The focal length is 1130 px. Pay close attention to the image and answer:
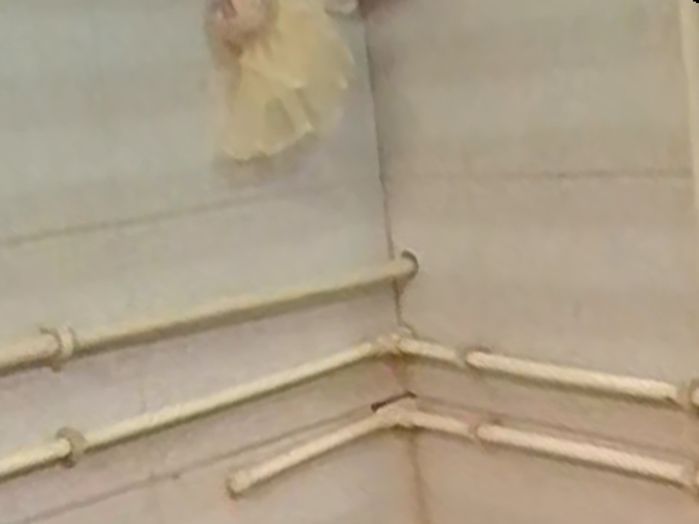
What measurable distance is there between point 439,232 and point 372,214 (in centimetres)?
9.4

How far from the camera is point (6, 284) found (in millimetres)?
1260

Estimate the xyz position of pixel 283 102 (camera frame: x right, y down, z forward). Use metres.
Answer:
(-0.079, -0.190, 1.342)

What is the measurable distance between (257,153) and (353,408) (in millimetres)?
363

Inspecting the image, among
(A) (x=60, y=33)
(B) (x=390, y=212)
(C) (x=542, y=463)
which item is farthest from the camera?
(B) (x=390, y=212)

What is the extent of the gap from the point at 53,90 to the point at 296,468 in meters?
0.559

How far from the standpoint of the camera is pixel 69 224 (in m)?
1.299

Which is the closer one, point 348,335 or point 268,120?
point 268,120

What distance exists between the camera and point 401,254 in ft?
5.025

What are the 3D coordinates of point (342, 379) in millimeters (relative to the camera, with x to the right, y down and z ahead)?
(-9, 153, 1484)

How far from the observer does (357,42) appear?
142.4cm

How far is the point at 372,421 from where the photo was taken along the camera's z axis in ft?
4.961

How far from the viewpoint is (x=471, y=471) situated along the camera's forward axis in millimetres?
1471

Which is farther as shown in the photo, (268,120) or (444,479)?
(444,479)

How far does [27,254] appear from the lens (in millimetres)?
1265

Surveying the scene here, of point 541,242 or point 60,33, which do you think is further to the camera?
point 541,242

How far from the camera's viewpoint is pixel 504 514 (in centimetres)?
145.3

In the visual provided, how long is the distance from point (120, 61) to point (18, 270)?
10.52 inches

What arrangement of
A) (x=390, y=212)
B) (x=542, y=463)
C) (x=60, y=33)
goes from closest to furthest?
(x=60, y=33) < (x=542, y=463) < (x=390, y=212)

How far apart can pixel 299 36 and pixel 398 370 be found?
48.7 centimetres

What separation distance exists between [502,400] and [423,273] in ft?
0.749

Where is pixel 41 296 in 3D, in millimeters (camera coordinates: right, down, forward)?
(-353, 39, 1299)

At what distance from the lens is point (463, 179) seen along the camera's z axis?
4.932ft
